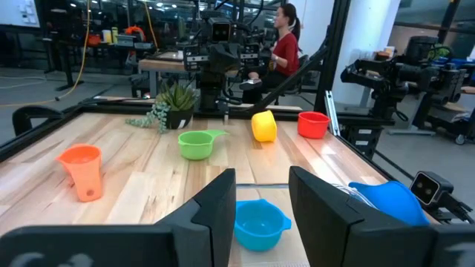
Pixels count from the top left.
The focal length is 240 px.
How far ahead along the tool axis is the light-blue cup near (261, 222) from the TCP?
6.6 inches

I want to know how far the orange cup near (79, 159) is from the camera.
16.5 inches

Based on this wrist cam shot, is the orange cup near (79, 159) left of where the TCP is now?
yes

